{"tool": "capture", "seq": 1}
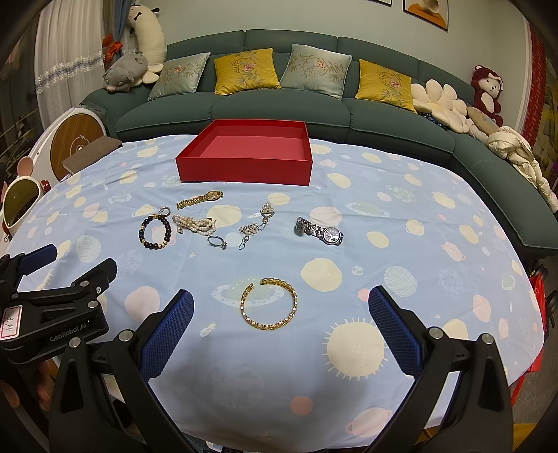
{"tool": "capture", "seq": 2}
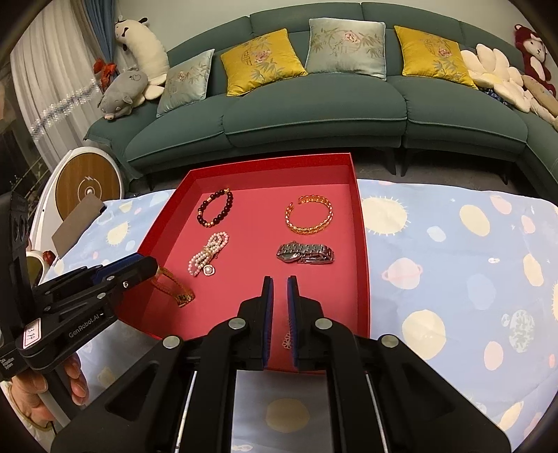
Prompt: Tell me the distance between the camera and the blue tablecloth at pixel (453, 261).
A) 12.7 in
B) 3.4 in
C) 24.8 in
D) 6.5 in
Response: D)

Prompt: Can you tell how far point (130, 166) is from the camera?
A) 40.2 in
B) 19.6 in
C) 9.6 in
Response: A)

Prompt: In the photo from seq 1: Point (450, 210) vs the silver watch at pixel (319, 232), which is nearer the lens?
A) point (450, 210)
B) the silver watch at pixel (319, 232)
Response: B)

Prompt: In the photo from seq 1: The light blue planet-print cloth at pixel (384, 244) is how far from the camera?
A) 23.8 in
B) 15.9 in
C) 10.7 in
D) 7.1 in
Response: C)

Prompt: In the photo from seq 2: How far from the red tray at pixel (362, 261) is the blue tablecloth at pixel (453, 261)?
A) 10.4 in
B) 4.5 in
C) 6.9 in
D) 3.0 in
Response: B)

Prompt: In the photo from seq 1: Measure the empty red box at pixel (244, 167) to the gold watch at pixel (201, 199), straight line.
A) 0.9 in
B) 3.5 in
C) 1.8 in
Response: B)

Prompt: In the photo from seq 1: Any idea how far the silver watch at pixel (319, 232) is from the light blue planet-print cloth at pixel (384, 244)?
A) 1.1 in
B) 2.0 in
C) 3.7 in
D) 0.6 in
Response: C)

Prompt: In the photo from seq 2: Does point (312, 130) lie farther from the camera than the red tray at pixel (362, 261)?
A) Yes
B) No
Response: A)

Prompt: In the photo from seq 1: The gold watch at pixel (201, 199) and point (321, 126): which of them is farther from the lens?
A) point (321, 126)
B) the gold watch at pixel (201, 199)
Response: A)

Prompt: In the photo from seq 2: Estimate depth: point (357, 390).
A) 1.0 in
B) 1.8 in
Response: B)

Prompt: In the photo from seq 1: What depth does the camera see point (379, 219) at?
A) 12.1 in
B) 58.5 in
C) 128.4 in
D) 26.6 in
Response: A)

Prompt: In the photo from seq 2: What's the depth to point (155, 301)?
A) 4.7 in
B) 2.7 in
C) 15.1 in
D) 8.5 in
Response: D)

